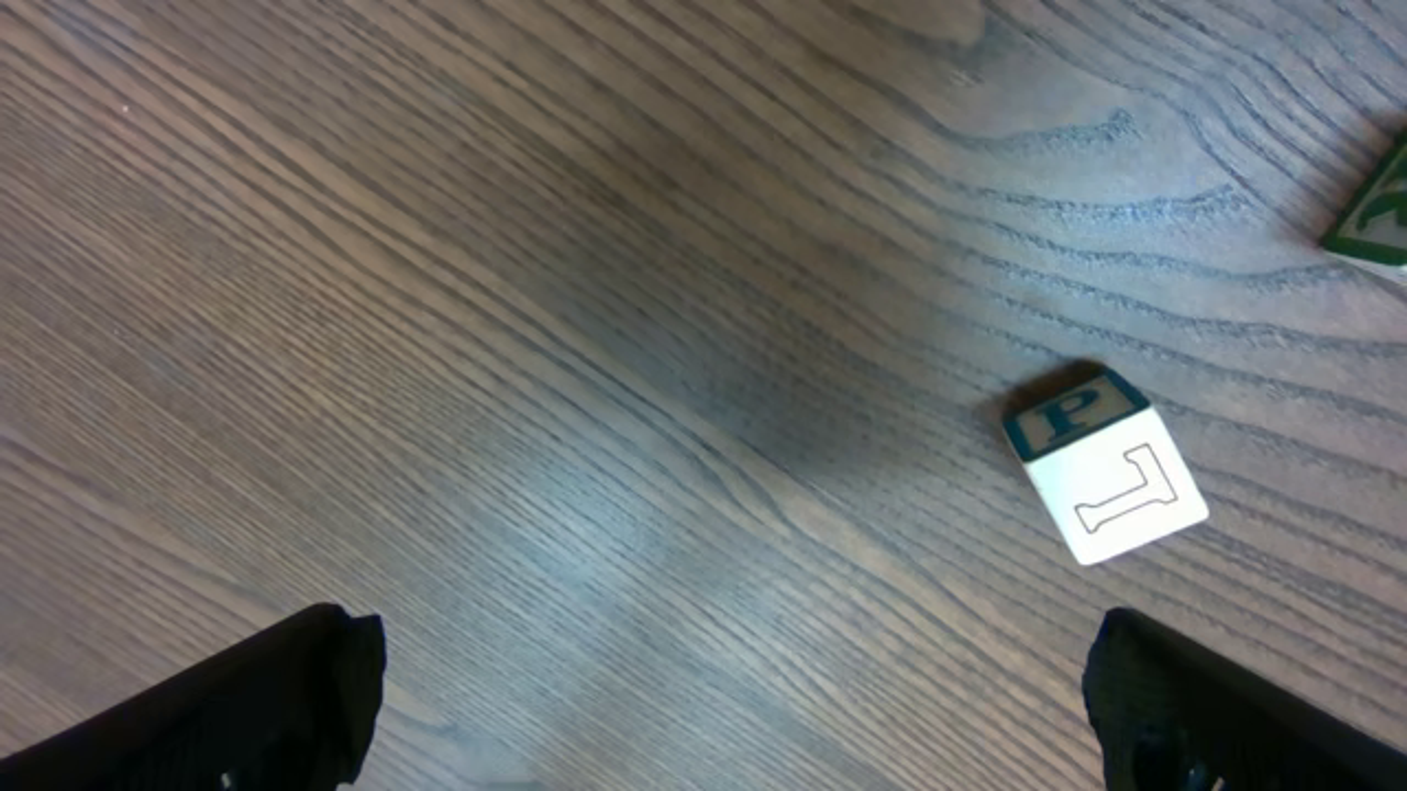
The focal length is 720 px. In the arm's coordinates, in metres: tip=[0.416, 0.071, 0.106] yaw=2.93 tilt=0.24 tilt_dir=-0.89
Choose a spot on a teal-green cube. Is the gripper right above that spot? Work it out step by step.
Teal-green cube: at (1366, 240)
Spot straight below the gripper: (776, 399)
Error right in the image ≈ 0.121 m
Error up in the image ≈ 0.050 m
Image right, in the arm's axes = (cos(yaw), sin(yaw)) = (cos(2.93), sin(2.93)) = (-0.978, 0.210)
Image up, in the arm's axes = (-sin(yaw), cos(yaw)) = (-0.210, -0.978)
Move = error right * image right + error up * image up = 0.121 * (-0.978, 0.210) + 0.050 * (-0.210, -0.978) = (-0.129, -0.023) m
Goal = tip + move = (0.416, 0.071) + (-0.129, -0.023) = (0.287, 0.048) m
Distance to move = sqrt((-0.129)^2 + (-0.023)^2) = 0.131 m
Lined up (within 0.02 m)? 0.131 >= 0.02, so no
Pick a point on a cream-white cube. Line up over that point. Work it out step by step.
Cream-white cube: at (1106, 469)
Spot straight below the gripper: (776, 399)
Error right in the image ≈ 0.077 m
Error up in the image ≈ 0.000 m
Image right, in the arm's axes = (cos(yaw), sin(yaw)) = (cos(2.93), sin(2.93)) = (-0.978, 0.210)
Image up, in the arm's axes = (-sin(yaw), cos(yaw)) = (-0.210, -0.978)
Move = error right * image right + error up * image up = 0.077 * (-0.978, 0.210) + 0.000 * (-0.210, -0.978) = (-0.075, 0.016) m
Goal = tip + move = (0.416, 0.071) + (-0.075, 0.016) = (0.341, 0.087) m
Distance to move = sqrt((-0.075)^2 + 0.016^2) = 0.077 m
Lined up to begin with (within 0.02 m)? 0.077 >= 0.02, so no
